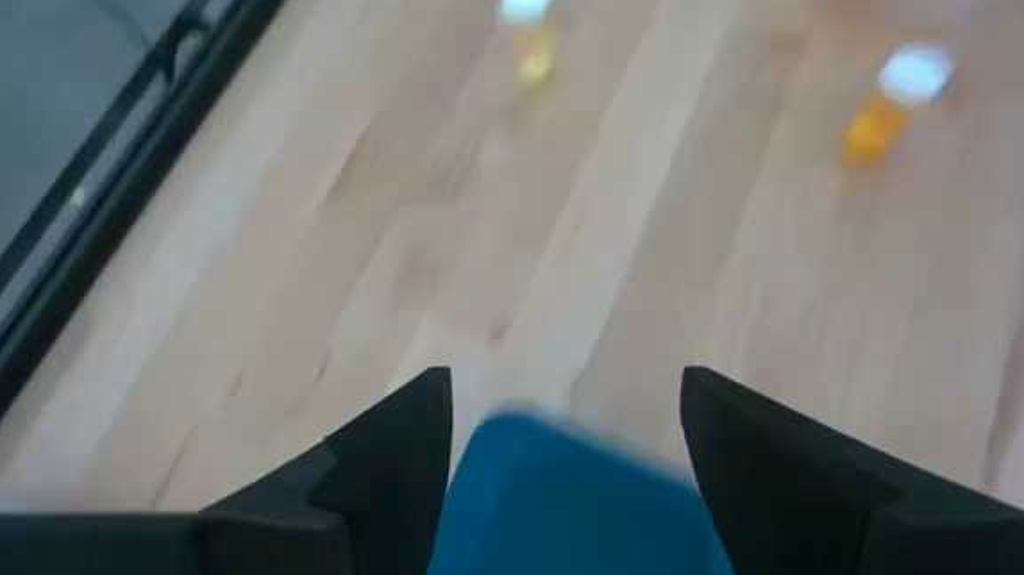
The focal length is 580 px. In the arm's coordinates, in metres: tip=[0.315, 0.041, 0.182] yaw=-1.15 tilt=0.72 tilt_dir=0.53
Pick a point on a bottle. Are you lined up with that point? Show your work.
Bottle: pixel (526, 0)
Where the gripper would land if it went straight down: (577, 470)
Error right in the picture ≈ -0.017 m
Error up in the picture ≈ 0.234 m
Picture right, in the arm's axes = (cos(yaw), sin(yaw)) = (cos(-1.15), sin(-1.15)) = (0.408, -0.913)
Picture up, in the arm's axes = (-sin(yaw), cos(yaw)) = (0.913, 0.408)
Move = error right × picture right + error up × picture up = -0.017 × (0.408, -0.913) + 0.234 × (0.913, 0.408) = (0.207, 0.111) m
Goal = tip + move = (0.315, 0.041) + (0.207, 0.111) = (0.522, 0.152) m
Length of the move = √(0.207² + 0.111²) = 0.235 m
Lined up (within 0.02 m)? 0.235 ≥ 0.02, so no
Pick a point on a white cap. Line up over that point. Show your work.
White cap: pixel (919, 66)
Where the gripper would land if it went straight down: (577, 470)
Error right in the picture ≈ 0.166 m
Error up in the picture ≈ 0.172 m
Picture right, in the arm's axes = (cos(yaw), sin(yaw)) = (cos(-1.15), sin(-1.15)) = (0.408, -0.913)
Picture up, in the arm's axes = (-sin(yaw), cos(yaw)) = (0.913, 0.408)
Move = error right × picture right + error up × picture up = 0.166 × (0.408, -0.913) + 0.172 × (0.913, 0.408) = (0.225, -0.081) m
Goal = tip + move = (0.315, 0.041) + (0.225, -0.081) = (0.540, -0.040) m
Length of the move = √(0.225² + (-0.081)²) = 0.239 m
Already lined up (within 0.02 m)? 0.239 ≥ 0.02, so no
